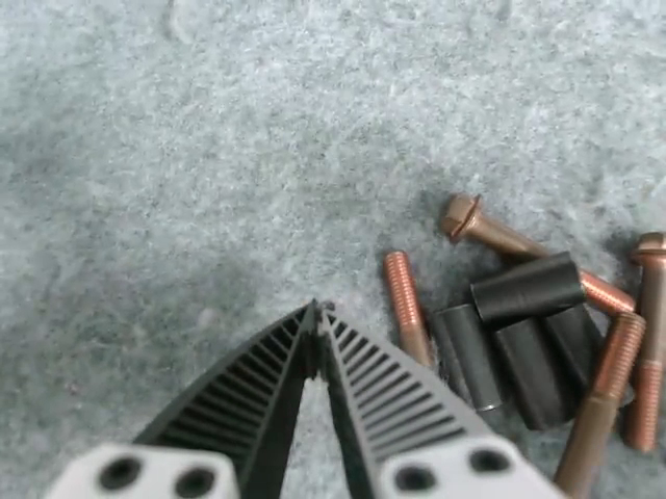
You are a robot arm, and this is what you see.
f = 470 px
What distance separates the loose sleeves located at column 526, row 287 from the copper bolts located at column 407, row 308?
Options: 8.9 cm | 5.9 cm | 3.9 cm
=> 3.9 cm
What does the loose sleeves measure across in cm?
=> 1.7 cm.
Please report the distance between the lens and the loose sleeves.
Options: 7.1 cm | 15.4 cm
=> 15.4 cm
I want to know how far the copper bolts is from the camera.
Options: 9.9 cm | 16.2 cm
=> 16.2 cm
